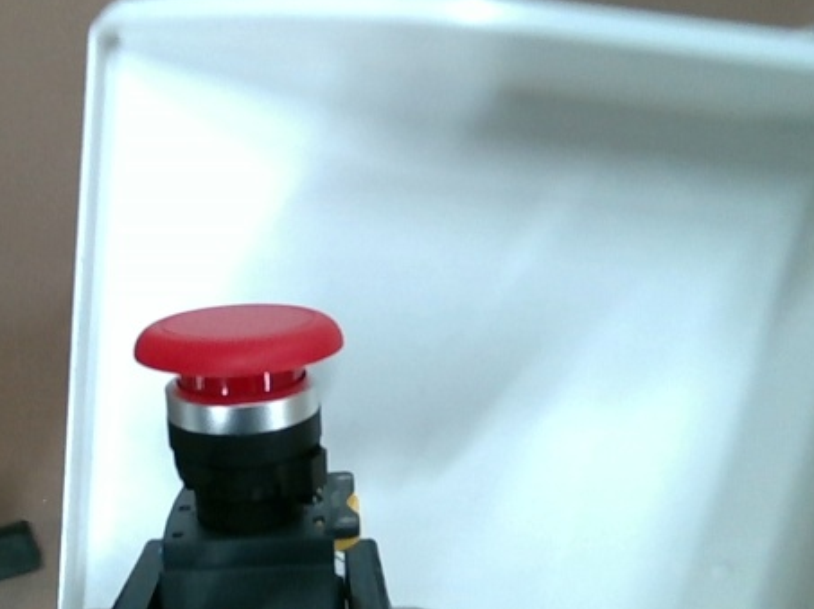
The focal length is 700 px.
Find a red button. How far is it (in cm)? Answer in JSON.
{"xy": [236, 354], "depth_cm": 12.9}
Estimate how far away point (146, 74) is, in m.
0.24
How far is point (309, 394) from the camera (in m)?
0.14
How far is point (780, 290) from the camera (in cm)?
24.7
